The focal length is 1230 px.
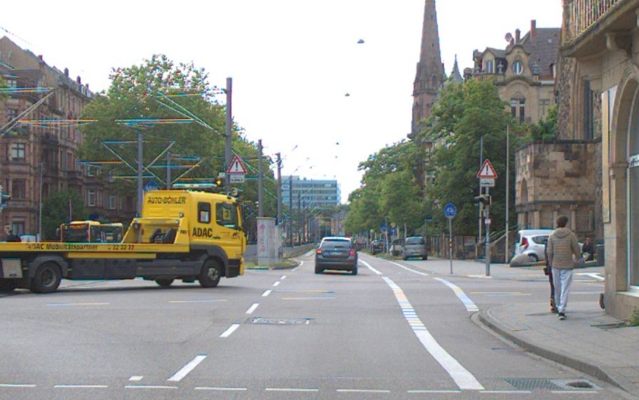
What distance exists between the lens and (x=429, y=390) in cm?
1210

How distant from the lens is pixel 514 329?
20409 millimetres

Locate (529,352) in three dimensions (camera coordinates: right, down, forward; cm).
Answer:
(298, 207, 1728)

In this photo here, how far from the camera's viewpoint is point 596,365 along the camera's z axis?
13.8 m

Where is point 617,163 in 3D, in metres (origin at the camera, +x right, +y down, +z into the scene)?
(5.13, -0.60, 20.95)

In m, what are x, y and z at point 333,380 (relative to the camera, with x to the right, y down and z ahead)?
(0.15, 1.83, 13.02)

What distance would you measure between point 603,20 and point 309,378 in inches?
367

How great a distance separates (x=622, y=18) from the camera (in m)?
18.7

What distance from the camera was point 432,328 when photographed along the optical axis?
2131 centimetres

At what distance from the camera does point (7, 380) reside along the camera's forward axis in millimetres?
12486

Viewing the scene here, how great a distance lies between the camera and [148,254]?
33.2 meters

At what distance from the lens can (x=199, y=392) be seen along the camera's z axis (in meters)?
11.7

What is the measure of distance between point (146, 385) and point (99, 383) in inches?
19.3

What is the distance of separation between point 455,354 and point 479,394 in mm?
4741

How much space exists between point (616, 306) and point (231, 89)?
31558 mm

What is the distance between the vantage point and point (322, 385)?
12.3 meters
